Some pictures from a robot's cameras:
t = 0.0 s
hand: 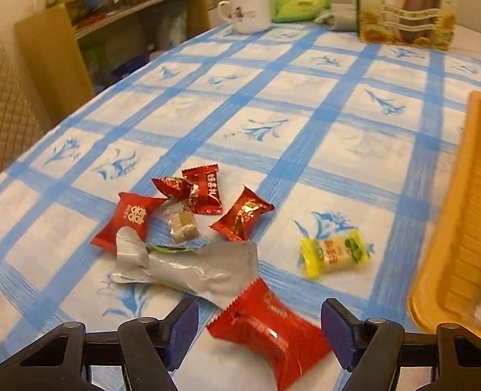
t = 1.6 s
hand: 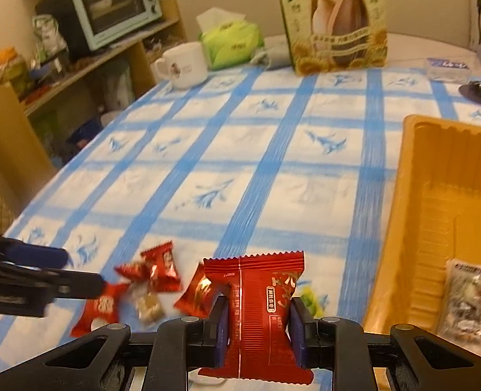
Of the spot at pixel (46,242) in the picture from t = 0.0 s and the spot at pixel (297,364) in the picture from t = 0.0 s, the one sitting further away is the spot at pixel (46,242) in the picture from t = 0.0 s.
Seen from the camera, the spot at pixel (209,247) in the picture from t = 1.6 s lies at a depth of 32.4 centimetres.
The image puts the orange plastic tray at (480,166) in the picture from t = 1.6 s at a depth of 28.5 centimetres.
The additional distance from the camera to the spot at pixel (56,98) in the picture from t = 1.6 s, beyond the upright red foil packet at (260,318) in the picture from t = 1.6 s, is 115.9 centimetres.
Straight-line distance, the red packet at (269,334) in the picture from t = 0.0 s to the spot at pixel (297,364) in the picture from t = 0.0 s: 2.3 centimetres.
